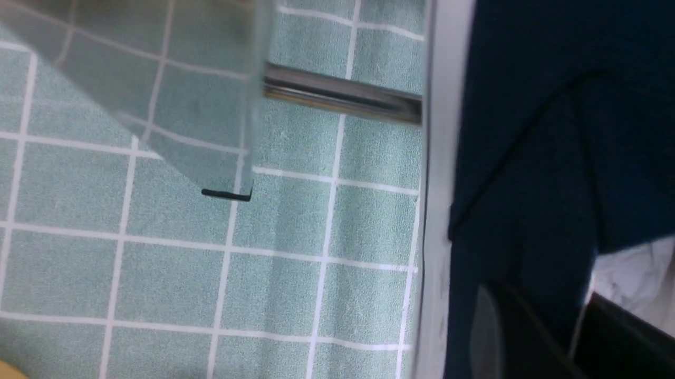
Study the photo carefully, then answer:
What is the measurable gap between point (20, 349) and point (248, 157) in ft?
0.435

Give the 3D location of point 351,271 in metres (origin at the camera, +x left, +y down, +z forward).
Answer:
(-0.005, 0.038, 0.236)

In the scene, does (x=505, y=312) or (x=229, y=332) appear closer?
(x=505, y=312)

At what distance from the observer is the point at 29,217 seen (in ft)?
0.698

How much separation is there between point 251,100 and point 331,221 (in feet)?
0.230

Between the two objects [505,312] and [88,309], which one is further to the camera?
[88,309]

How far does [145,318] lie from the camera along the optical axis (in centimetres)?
22.2

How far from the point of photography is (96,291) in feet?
0.716

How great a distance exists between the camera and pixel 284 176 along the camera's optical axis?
9.07 inches

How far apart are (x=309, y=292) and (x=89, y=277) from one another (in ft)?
0.330

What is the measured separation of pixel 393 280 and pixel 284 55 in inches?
4.86

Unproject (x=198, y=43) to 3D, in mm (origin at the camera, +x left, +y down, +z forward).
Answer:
(66, -70, 222)

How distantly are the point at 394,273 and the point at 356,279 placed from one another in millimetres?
20

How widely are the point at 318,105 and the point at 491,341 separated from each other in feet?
0.529

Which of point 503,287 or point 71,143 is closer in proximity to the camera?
point 503,287

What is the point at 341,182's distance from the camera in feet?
0.771

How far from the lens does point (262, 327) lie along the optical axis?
23.0cm

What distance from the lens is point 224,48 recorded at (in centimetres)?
22.4

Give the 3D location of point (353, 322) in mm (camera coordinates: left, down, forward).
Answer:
(-6, 63, 237)

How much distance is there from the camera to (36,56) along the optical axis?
0.696 ft

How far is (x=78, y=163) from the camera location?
0.707 feet
